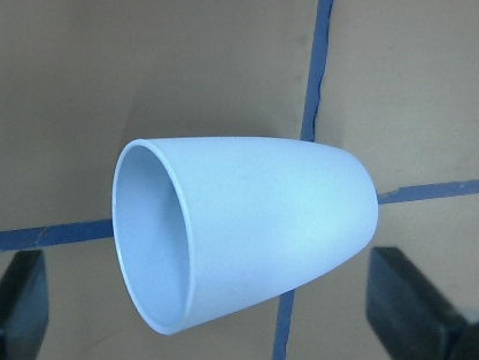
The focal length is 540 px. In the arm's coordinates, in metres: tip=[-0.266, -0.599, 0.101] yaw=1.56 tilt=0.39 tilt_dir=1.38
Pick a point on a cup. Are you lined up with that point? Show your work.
Cup: at (228, 222)
Spot straight below the gripper: (126, 176)
Gap right in the image ~ 0.023 m
Gap up in the image ~ -0.004 m
Image right, in the arm's axes = (cos(yaw), sin(yaw)) = (cos(1.56), sin(1.56)) = (0.011, 1.000)
Image up, in the arm's axes = (-sin(yaw), cos(yaw)) = (-1.000, 0.011)
Move = gap right * image right + gap up * image up = 0.023 * (0.011, 1.000) + (-0.004) * (-1.000, 0.011) = (0.004, 0.023) m
Target = tip + move = (-0.266, -0.599) + (0.004, 0.023) = (-0.262, -0.576) m
Distance to move = sqrt(0.004**2 + 0.023**2) = 0.023 m
Lined up (within 0.02 m)? 0.023 >= 0.02, so no
